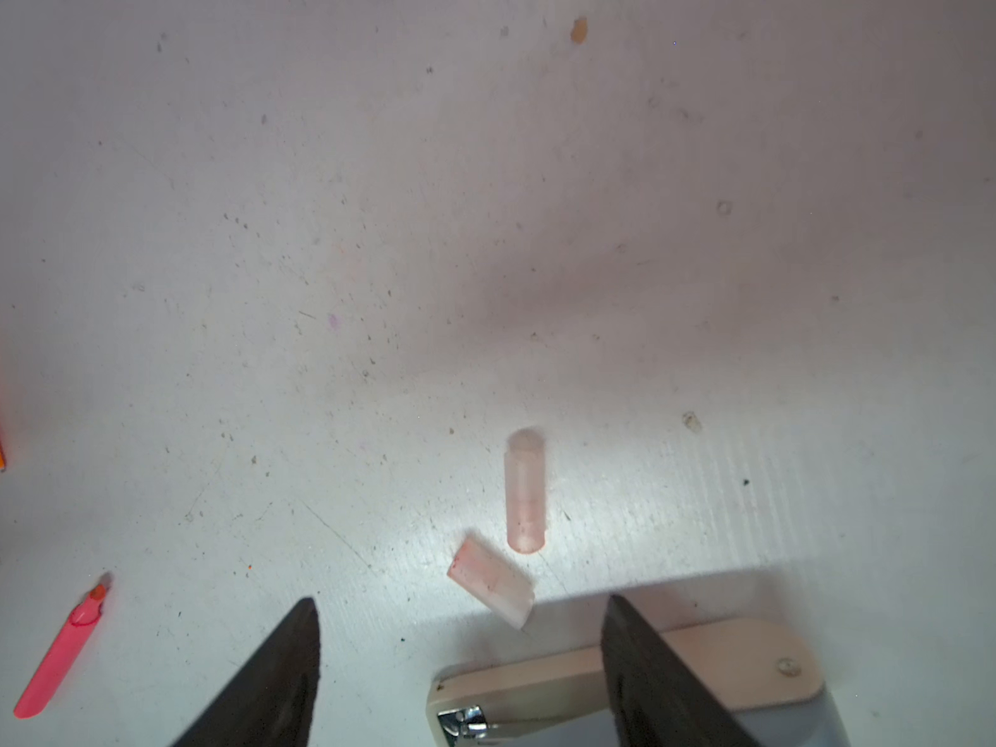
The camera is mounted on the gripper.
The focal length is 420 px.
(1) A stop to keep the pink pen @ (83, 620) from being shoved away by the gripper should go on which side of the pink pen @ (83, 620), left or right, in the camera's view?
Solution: Left.
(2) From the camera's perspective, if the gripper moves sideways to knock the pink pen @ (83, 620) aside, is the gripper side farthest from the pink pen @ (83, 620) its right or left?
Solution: Right.
